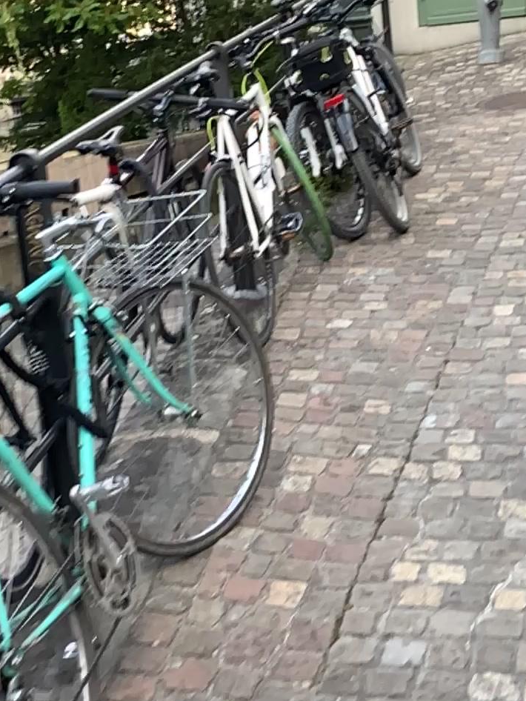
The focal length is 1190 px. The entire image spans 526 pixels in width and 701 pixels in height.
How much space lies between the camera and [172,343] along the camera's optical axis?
3.11 metres

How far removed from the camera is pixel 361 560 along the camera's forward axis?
2.84 m

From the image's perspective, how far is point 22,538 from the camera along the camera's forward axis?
2.20 m

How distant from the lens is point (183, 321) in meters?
3.02

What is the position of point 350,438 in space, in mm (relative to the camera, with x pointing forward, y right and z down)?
(3476, 252, 253)

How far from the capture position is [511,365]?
3.84 meters

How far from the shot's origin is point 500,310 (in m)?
4.31

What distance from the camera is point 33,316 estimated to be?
256cm

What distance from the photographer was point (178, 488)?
320 centimetres

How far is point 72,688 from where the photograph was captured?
2.38 m

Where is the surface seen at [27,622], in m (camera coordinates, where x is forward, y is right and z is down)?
(2.13, -0.42, 0.48)

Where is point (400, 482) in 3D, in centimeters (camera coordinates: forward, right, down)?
(319, 36, 35)
